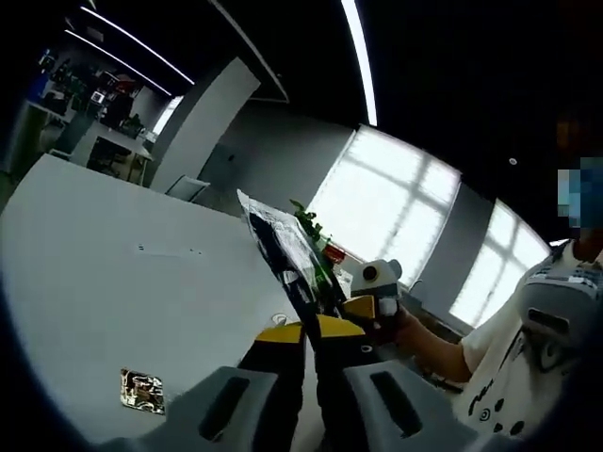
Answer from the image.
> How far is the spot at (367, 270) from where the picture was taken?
1.0 ft.
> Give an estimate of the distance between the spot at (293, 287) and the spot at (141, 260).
1.5 ft.
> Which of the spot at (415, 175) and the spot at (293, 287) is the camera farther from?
The spot at (415, 175).
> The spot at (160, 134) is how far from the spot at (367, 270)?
10.7 ft.
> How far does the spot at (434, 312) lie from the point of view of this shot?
6.4 ft.
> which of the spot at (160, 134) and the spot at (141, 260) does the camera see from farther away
The spot at (160, 134).
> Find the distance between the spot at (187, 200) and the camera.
4.2 ft.
